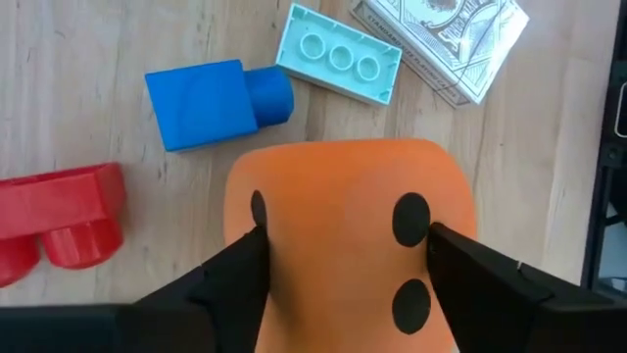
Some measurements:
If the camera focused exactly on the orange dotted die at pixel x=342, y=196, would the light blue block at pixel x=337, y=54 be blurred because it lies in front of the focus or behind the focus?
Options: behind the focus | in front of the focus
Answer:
behind the focus
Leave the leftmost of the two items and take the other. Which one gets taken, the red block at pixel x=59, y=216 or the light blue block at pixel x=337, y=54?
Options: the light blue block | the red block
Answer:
the light blue block
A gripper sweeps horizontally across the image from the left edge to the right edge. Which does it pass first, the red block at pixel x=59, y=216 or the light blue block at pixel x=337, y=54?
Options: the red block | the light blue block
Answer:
the red block
